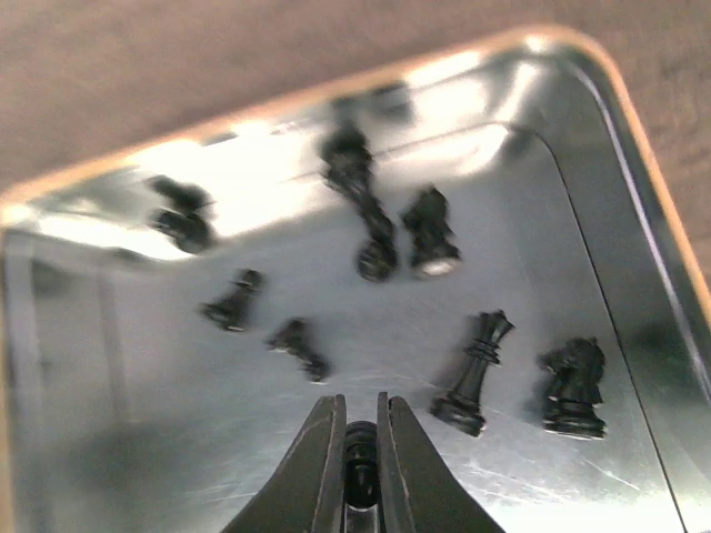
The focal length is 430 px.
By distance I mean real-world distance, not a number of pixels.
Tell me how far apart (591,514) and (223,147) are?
6.42 inches

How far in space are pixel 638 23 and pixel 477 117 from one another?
77 mm

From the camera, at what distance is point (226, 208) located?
17.2 centimetres

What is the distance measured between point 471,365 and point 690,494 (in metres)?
0.074

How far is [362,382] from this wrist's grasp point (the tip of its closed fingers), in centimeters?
5.9

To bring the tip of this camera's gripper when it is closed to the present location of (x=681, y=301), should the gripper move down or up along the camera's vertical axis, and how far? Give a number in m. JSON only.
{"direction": "up", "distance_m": 0.026}

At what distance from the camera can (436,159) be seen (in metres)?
0.162

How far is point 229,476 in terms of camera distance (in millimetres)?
156

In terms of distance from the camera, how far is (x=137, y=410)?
0.541ft

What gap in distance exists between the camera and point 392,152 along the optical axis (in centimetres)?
16.4

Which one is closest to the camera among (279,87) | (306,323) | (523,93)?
(523,93)

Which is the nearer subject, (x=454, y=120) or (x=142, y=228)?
(x=454, y=120)

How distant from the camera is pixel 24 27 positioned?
0.683 ft

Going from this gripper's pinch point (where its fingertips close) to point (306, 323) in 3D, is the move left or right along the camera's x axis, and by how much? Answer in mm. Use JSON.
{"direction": "left", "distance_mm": 19}

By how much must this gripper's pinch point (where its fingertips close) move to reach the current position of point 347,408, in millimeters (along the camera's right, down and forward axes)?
(-4, 16, 58)

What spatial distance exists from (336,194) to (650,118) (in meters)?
0.119

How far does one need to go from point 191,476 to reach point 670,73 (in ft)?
0.757

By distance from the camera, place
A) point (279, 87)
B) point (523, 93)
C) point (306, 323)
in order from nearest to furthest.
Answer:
point (523, 93)
point (306, 323)
point (279, 87)

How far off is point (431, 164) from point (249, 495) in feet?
0.451

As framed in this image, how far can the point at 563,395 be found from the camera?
5.25 inches

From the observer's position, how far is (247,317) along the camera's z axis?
0.537 ft

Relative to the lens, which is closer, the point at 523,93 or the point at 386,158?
the point at 523,93

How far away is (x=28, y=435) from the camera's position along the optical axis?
0.413ft

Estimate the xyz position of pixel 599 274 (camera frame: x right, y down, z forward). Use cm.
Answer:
(8.4, 0.3, 14.6)

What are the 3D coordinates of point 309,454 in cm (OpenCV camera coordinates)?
(-0.7, 2.9, 6.6)

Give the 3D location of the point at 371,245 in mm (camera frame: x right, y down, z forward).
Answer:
(6, -7, 147)
